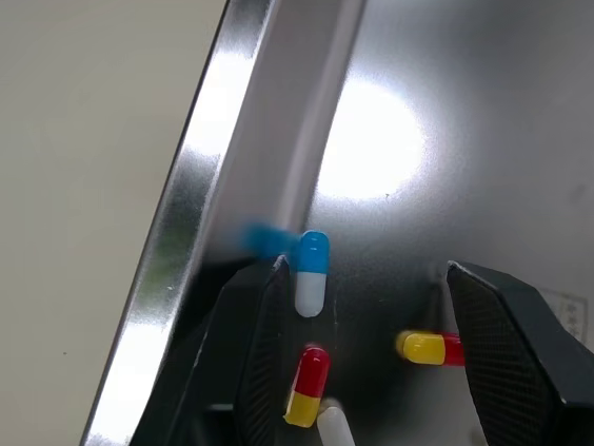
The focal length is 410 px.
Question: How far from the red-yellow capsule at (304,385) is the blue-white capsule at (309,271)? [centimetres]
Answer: 3cm

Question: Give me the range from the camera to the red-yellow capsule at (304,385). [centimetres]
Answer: 10cm

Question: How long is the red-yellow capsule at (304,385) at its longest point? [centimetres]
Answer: 2cm

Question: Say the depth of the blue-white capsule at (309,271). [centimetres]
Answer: 10cm

